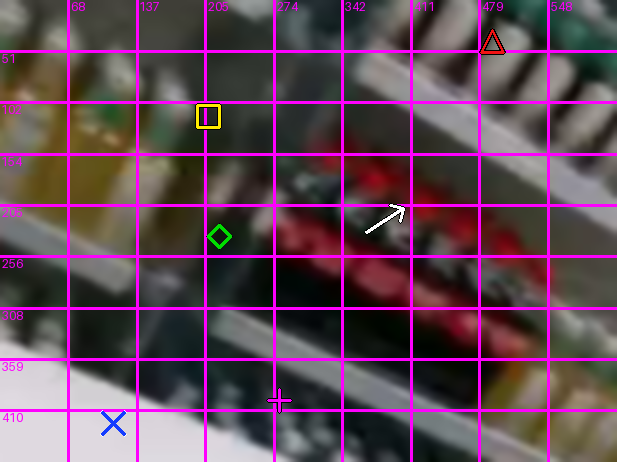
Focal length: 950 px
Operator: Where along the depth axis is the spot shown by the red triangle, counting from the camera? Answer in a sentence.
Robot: The spot shown by the red triangle has a depth from the camera of 122 cm.
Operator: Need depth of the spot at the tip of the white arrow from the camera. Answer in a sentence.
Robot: From where the picture was taken, the spot at the tip of the white arrow is about 124 cm away.
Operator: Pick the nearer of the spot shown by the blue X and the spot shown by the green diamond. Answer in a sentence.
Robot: The spot shown by the blue X and the spot shown by the green diamond differ in depth, and the closer of them is the spot shown by the blue X.
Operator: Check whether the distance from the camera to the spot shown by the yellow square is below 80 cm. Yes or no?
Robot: No.
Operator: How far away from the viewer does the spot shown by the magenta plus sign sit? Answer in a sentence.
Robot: The spot shown by the magenta plus sign lies at roughly 137 cm from the camera.
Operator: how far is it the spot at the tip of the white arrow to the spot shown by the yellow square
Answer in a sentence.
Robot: As the crow flies, the spot at the tip of the white arrow to the spot shown by the yellow square is 28 cm.
